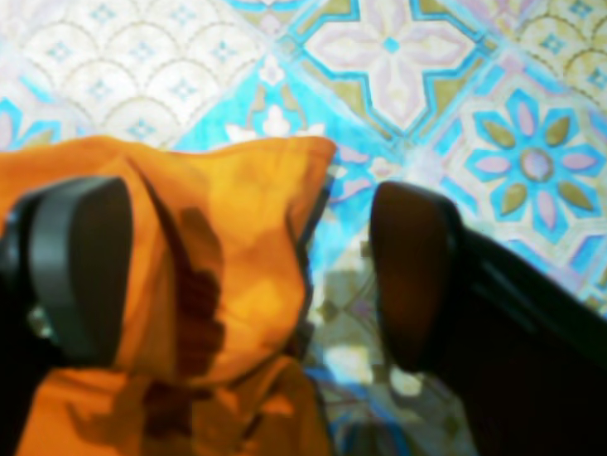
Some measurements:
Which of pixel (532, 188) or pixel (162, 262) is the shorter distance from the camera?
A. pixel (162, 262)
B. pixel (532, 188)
A
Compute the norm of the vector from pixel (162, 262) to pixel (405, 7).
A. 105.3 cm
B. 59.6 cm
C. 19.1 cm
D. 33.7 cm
C
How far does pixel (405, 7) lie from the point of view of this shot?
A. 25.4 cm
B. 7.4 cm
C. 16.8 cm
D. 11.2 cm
A
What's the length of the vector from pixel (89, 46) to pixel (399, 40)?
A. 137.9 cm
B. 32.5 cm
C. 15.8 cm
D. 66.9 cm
C
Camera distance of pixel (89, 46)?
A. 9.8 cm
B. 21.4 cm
B
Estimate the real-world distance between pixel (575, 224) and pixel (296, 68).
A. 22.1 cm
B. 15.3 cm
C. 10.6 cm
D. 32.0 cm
B
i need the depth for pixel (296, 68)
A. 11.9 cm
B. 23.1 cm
B
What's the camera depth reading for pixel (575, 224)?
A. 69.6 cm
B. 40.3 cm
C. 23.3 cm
C
